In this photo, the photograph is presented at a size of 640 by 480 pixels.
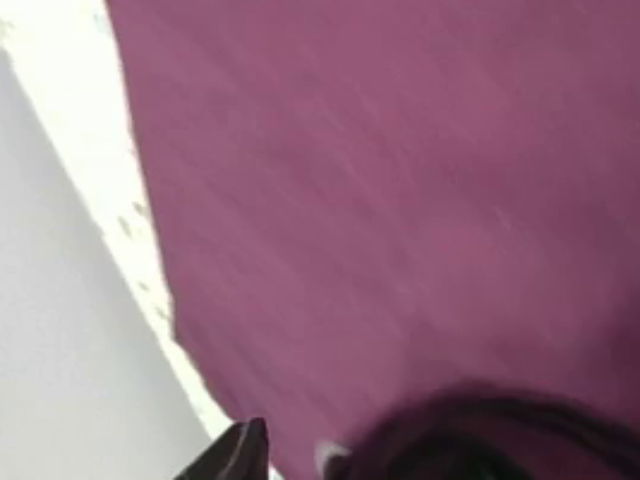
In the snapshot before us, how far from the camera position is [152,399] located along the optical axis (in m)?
0.732

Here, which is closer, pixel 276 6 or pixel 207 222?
pixel 276 6

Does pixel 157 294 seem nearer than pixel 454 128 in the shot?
No

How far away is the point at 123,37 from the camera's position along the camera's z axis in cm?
38.1

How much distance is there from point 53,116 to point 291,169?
0.321 m

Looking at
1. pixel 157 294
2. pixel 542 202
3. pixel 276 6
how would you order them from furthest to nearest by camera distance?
pixel 157 294
pixel 276 6
pixel 542 202

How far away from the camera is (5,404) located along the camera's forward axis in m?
0.680

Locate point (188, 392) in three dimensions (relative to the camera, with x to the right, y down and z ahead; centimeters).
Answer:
(-10.1, 11.8, 72.6)

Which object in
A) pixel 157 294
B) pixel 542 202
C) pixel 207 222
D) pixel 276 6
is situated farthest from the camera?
pixel 157 294

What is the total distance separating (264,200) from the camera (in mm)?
338

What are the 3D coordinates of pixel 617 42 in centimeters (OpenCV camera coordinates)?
(4.9, -3.2, 15.5)

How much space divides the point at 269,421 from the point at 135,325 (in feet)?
0.759

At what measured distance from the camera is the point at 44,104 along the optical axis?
0.586 m

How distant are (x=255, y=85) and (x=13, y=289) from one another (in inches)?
16.99

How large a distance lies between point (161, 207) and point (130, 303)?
25.7 centimetres

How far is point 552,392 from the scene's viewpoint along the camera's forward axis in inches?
8.88

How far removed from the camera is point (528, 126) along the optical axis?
0.611ft

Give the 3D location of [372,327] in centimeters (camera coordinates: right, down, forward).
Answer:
(1.8, 2.9, 31.4)

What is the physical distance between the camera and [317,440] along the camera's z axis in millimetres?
452

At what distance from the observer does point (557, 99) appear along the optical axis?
175mm

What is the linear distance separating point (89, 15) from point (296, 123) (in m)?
0.165

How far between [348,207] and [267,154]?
46mm

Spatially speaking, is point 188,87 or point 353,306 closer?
point 353,306
